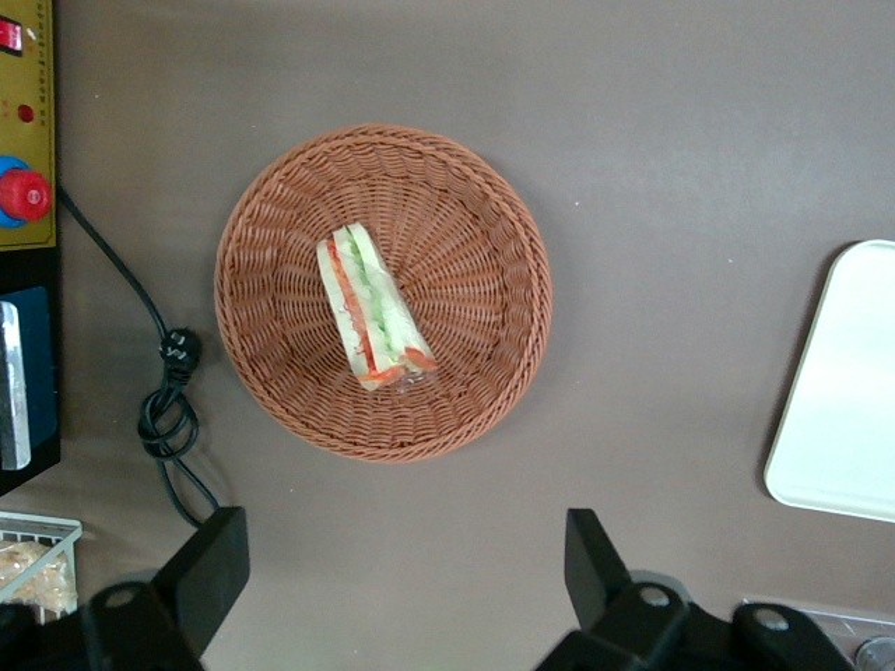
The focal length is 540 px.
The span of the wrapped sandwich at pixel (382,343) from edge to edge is two inches.
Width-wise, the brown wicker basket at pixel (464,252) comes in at eleven inches.
